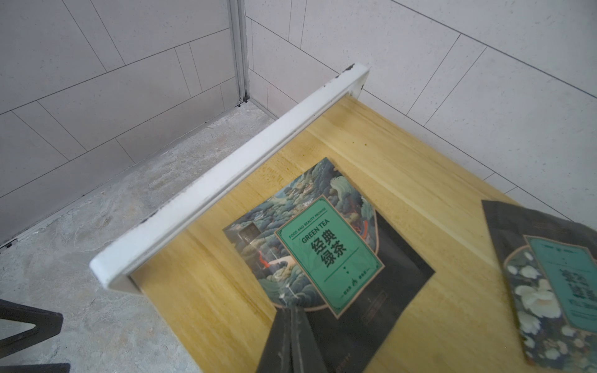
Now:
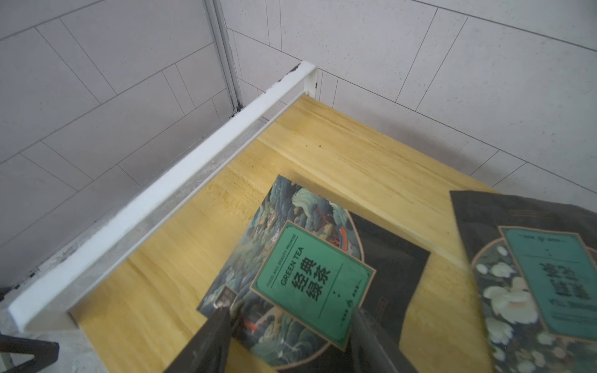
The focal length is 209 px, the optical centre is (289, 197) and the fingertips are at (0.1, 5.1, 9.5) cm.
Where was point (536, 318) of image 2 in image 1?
[559, 314]
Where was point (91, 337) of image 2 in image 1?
[155, 302]
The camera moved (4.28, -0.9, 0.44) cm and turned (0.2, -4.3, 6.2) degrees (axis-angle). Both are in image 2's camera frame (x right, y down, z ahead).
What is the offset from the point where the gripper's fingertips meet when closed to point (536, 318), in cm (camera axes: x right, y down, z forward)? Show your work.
Same point in image 1: (559, 314)
Lens distortion: small
Corrected for the turn = (559, 314) rotated by (-0.2, 4.3, -6.2) degrees = (619, 294)
Parallax in x = 619 − 536 = 83 px
Pixels from centre = 619 − 289 = 330 px
Depth = (focal length × move right − pixels from centre × move ahead) / parallax = (209 × 4.28 − 330 × 0.44) / 83 = (894.52 − 145.2) / 83 = 749.32 / 83 = 9.0 cm
Right of the camera ≈ 10.7 cm
Down from the camera ≈ 4.9 cm
From the fingertips = (right, down, depth) − fingertips = (10.7, 4.9, 9.0) − (0.1, 5.1, 9.5) = (10.6, -0.2, -0.5) cm
Is that point where the fingertips would close? no
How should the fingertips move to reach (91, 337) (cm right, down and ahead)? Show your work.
Same point in image 1: (155, 302)
Lens distortion: small
Corrected for the turn = (155, 302) rotated by (-0.2, 4.3, -6.2) degrees = (187, 311)
Parallax in x = 187 − 91 = 96 px
Pixels from centre = 187 − 289 = -102 px
Depth = (focal length × move right − pixels from centre × move ahead) / parallax = (209 × 4.28 − (-102) × 0.44) / 96 = (894.52 − (-44.88)) / 96 = 939.4 / 96 = 9.8 cm
Right of the camera ≈ -9.3 cm
Down from the camera ≈ 6.1 cm
From the fingertips = (right, down, depth) − fingertips = (-9.3, 6.1, 9.8) − (0.1, 5.1, 9.5) = (-9.4, 1.0, 0.3) cm
Is that point where the fingertips would close? no
